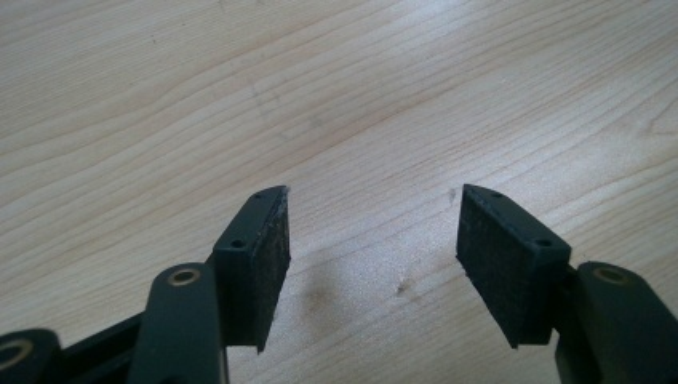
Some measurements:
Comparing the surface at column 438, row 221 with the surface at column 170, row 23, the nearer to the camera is the surface at column 438, row 221.
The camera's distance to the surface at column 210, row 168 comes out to 16 centimetres.
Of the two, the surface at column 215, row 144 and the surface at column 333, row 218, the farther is the surface at column 215, row 144.
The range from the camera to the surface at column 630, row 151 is 13 centimetres.
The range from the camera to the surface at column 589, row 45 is 16 centimetres.
